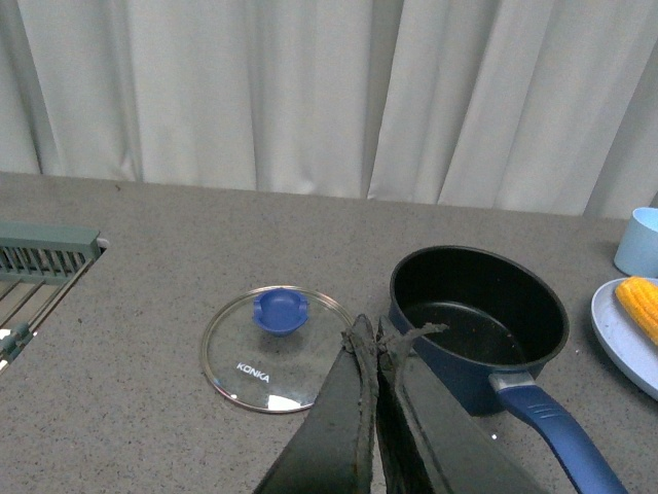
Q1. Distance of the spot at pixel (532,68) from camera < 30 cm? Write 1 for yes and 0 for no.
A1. 0

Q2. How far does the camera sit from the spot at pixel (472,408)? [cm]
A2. ~37.7 cm

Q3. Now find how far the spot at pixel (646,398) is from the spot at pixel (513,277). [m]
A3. ~0.178 m

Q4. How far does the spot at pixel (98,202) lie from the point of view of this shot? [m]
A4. ~0.663 m

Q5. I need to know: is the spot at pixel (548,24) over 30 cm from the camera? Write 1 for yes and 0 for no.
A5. 1

